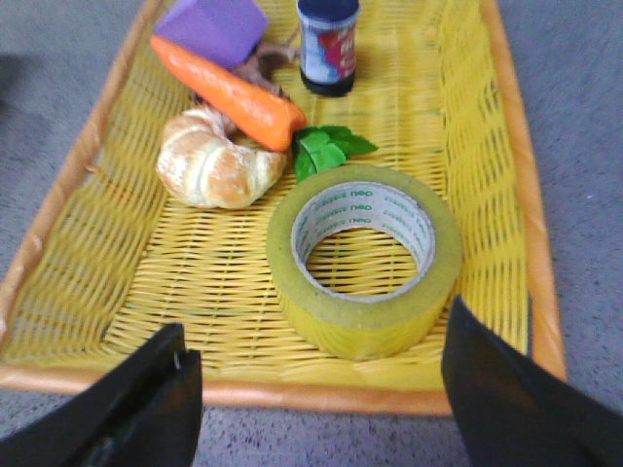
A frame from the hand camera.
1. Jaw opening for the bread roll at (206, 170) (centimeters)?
5.4 centimeters
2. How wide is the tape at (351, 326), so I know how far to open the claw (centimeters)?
10.9 centimeters
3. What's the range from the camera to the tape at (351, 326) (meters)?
0.244 meters
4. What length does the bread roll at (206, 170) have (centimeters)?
8.4 centimeters
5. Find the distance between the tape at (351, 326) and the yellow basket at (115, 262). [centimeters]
17.1 centimeters
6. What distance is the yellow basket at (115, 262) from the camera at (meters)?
0.321 meters
